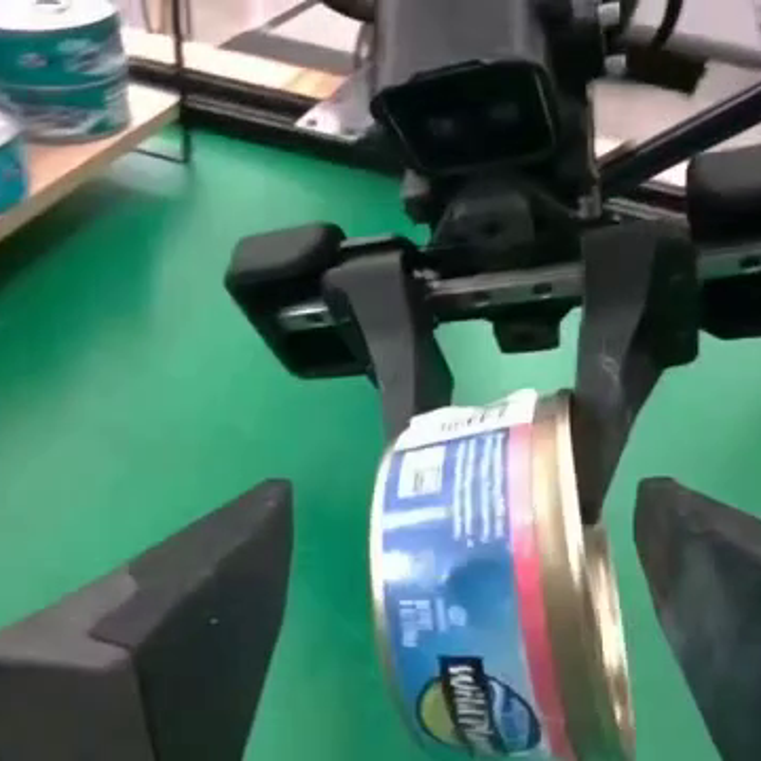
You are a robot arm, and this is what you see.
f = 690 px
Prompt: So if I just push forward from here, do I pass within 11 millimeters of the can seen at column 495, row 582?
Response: nope

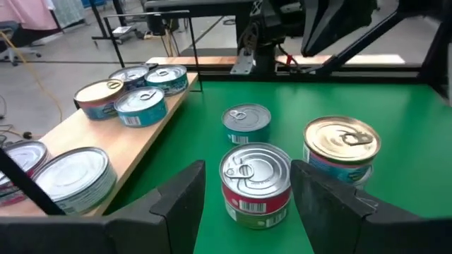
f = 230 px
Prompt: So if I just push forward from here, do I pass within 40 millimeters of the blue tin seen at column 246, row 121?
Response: nope

